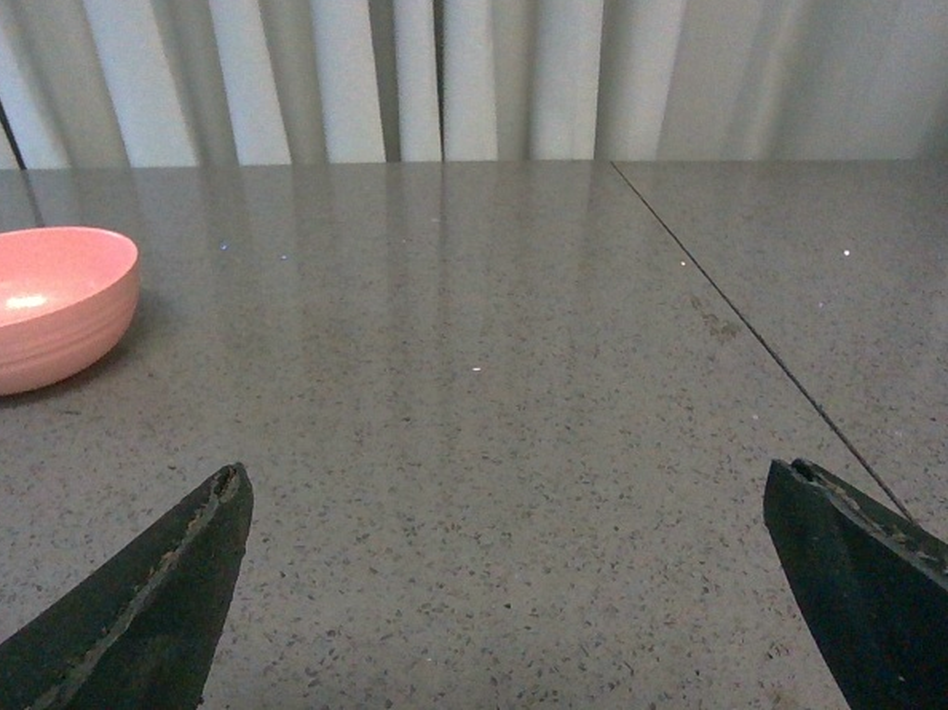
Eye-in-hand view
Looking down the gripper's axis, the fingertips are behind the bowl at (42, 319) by 169 millimeters.
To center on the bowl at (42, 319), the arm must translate left.
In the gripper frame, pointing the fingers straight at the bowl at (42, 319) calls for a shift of 184 millimeters left and 65 millimeters down.
